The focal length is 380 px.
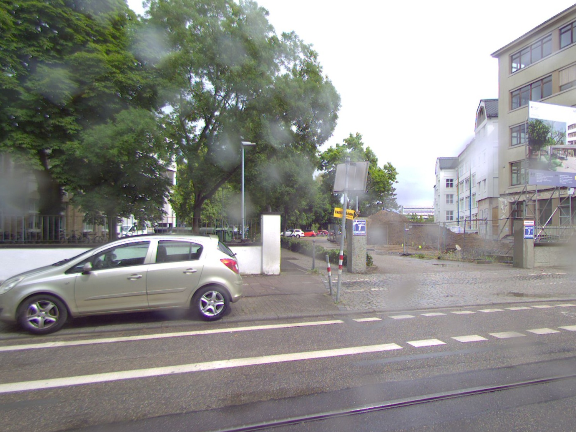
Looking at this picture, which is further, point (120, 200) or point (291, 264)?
point (120, 200)

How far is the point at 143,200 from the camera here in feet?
60.0

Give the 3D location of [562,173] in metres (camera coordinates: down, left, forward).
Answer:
(-1.81, -12.30, 15.96)

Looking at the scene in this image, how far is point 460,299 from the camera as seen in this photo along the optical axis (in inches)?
330

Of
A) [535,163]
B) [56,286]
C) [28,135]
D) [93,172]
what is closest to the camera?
[56,286]

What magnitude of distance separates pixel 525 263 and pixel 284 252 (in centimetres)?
1086

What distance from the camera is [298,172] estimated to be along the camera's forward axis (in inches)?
888

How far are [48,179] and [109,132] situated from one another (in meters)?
7.28

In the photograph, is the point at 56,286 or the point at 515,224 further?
the point at 515,224

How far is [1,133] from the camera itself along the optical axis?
1780cm

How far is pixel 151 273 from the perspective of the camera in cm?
651

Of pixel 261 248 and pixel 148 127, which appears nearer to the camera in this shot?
pixel 261 248

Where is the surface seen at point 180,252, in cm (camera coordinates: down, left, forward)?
(60, 184, 668)

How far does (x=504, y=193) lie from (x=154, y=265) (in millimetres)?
42757

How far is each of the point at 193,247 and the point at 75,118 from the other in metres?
15.1

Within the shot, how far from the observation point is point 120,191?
18.4 meters

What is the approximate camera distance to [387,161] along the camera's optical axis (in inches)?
1643

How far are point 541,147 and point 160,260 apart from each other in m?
16.5

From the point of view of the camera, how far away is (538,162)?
615 inches

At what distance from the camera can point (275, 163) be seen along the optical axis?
17589 millimetres

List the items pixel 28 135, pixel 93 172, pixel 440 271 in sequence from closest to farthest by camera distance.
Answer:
1. pixel 440 271
2. pixel 28 135
3. pixel 93 172

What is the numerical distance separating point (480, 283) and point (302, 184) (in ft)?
35.5

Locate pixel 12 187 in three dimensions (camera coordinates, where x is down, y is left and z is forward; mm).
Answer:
(-1818, 18331, 27172)
